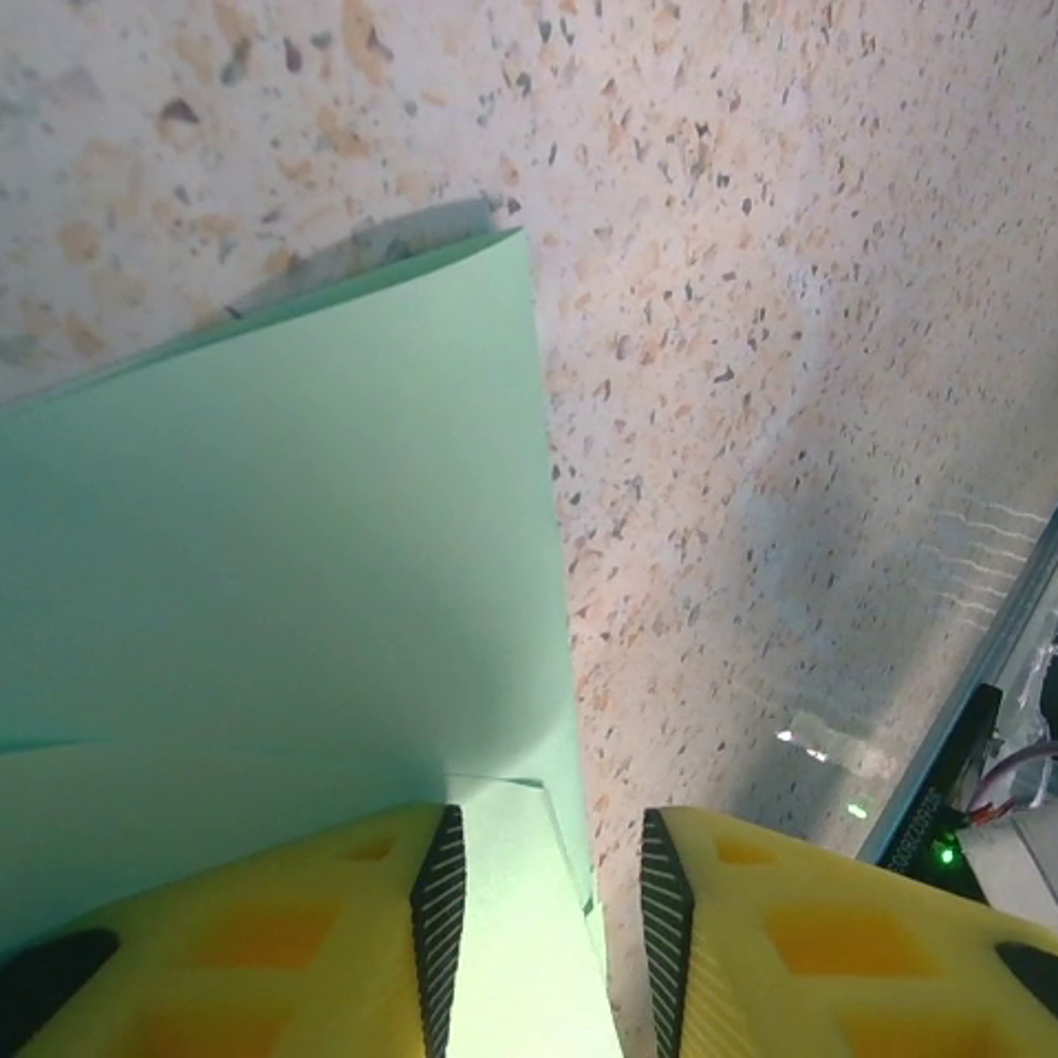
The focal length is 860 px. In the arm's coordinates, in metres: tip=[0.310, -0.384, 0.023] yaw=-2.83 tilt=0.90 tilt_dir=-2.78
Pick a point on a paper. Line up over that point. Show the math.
Paper: pixel (272, 538)
Where the gripper would land: (481, 800)
Error right in the picture ≈ -0.020 m
Error up in the picture ≈ 0.041 m
Picture right, in the arm's axes = (cos(yaw), sin(yaw)) = (cos(-2.83), sin(-2.83)) = (-0.952, -0.307)
Picture up, in the arm's axes = (-sin(yaw), cos(yaw)) = (0.307, -0.952)
Move = error right · picture right + error up · picture up = -0.020 · (-0.952, -0.307) + 0.041 · (0.307, -0.952) = (0.032, -0.033) m
New position = tip + move = (0.310, -0.384) + (0.032, -0.033) = (0.342, -0.417) m
Length of the move = √(0.032² + (-0.033)²) = 0.046 m
Already lined up (within 0.02 m)? 0.046 ≥ 0.02, so no
